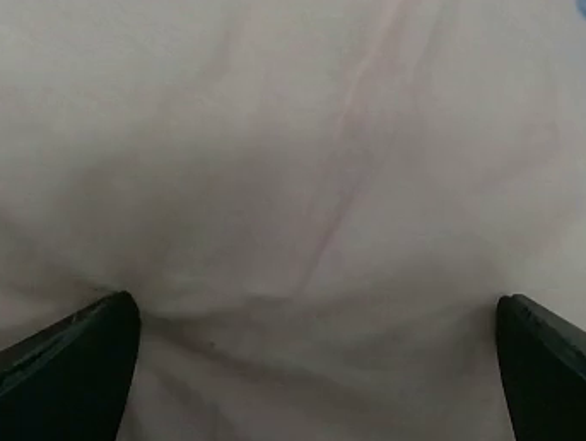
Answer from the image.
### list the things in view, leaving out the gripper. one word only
fabric

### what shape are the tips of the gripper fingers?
tapered with rounded ends

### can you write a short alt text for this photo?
a dim close-up of pale, wrinkled fabric with a dark gripper finger at each lower corner.

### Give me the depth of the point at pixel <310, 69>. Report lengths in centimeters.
16.9

